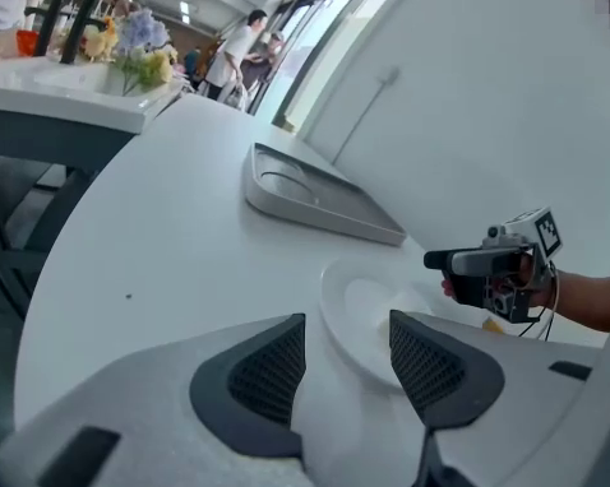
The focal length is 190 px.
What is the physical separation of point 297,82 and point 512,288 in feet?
7.172

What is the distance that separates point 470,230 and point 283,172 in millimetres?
559

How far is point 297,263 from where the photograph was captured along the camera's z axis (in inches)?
7.80

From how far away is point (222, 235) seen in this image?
180mm

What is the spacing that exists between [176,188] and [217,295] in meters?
0.139

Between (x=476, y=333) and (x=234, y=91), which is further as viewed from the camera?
(x=234, y=91)

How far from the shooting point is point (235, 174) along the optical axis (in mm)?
282

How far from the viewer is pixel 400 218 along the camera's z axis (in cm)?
62.6

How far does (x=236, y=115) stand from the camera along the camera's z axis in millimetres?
679

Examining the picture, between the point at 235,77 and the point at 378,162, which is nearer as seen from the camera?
the point at 378,162

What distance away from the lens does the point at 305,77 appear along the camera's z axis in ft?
4.897

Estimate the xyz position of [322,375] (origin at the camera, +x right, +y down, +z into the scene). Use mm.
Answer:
(8, 86, 114)

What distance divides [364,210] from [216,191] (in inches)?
11.68

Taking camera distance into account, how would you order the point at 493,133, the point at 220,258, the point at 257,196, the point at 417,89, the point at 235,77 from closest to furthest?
the point at 220,258, the point at 257,196, the point at 493,133, the point at 417,89, the point at 235,77

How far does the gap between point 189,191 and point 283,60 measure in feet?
8.859

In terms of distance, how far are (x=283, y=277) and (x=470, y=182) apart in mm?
624

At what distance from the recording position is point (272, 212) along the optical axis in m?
0.226

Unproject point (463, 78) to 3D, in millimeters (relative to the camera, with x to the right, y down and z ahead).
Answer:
(548, -593, 387)

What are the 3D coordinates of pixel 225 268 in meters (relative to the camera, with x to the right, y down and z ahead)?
(-0.064, 0.021, 0.155)

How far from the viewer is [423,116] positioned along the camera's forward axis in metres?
0.529

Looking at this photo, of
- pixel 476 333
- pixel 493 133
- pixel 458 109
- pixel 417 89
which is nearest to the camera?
pixel 476 333

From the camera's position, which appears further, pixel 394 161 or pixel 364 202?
pixel 394 161

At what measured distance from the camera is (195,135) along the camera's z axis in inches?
12.92
